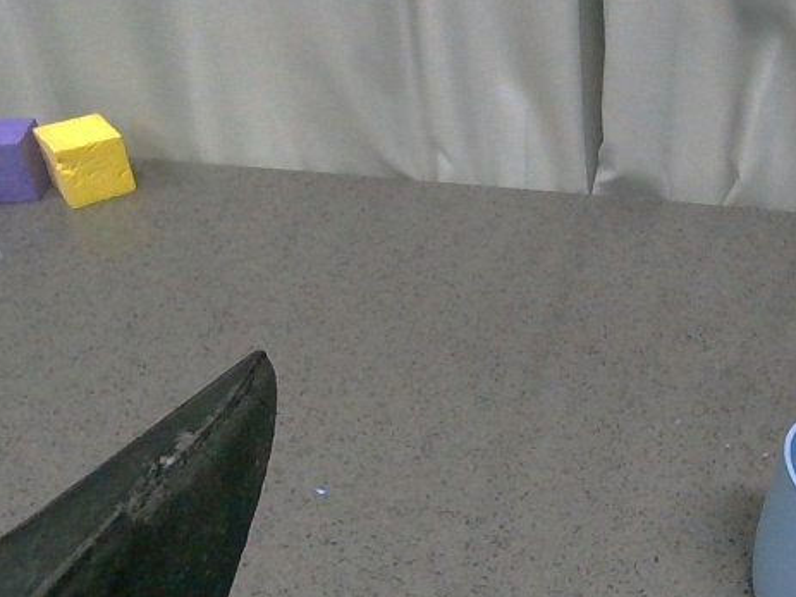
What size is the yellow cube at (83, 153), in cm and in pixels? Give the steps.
True size ≈ 8.3 cm
Opposite edges: (73, 119), (98, 201)
Size in pixels = √((98 − 73)² + (201 − 119)²) = 86 px
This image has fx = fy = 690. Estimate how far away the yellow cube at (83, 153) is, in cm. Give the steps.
Distance = focal length × true size / size in pixels = 690 × 8.3 / 86 = 66.6 cm
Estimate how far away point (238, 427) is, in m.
0.084
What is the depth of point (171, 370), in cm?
46.7
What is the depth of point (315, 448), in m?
0.421
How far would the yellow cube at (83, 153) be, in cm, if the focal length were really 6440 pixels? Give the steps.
Distance = focal length × true size / size in pixels = 6440 × 8.3 / 86 = 621.5 cm
